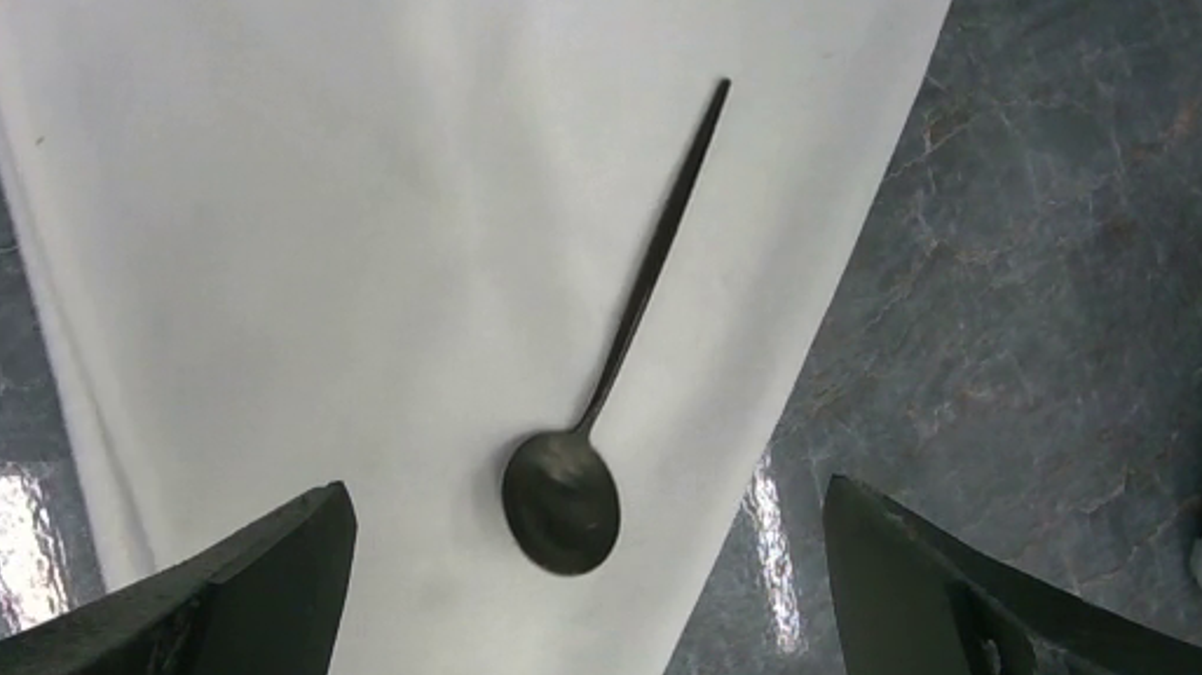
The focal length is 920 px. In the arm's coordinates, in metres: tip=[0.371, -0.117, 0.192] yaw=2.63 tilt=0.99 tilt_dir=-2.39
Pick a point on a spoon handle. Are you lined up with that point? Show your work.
Spoon handle: at (685, 181)
Spot straight below the gripper: (372, 465)
Error right in the image ≈ 0.123 m
Error up in the image ≈ 0.110 m
Image right, in the arm's axes = (cos(yaw), sin(yaw)) = (cos(2.63), sin(2.63)) = (-0.872, 0.490)
Image up, in the arm's axes = (-sin(yaw), cos(yaw)) = (-0.490, -0.872)
Move = error right × image right + error up × image up = 0.123 × (-0.872, 0.490) + 0.110 × (-0.490, -0.872) = (-0.161, -0.036) m
Goal = tip + move = (0.371, -0.117) + (-0.161, -0.036) = (0.210, -0.153) m
Length of the move = √((-0.161)² + (-0.036)²) = 0.165 m
Lined up (within 0.02 m)? 0.165 ≥ 0.02, so no
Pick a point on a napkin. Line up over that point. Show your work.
Napkin: at (340, 99)
Spot straight below the gripper: (372, 465)
Error right in the image ≈ -0.012 m
Error up in the image ≈ 0.124 m
Image right, in the arm's axes = (cos(yaw), sin(yaw)) = (cos(2.63), sin(2.63)) = (-0.872, 0.490)
Image up, in the arm's axes = (-sin(yaw), cos(yaw)) = (-0.490, -0.872)
Move = error right × image right + error up × image up = -0.012 × (-0.872, 0.490) + 0.124 × (-0.490, -0.872) = (-0.050, -0.114) m
Goal = tip + move = (0.371, -0.117) + (-0.050, -0.114) = (0.321, -0.231) m
Length of the move = √((-0.050)² + (-0.114)²) = 0.124 m
Lined up before moving (within 0.02 m)? 0.124 ≥ 0.02, so no
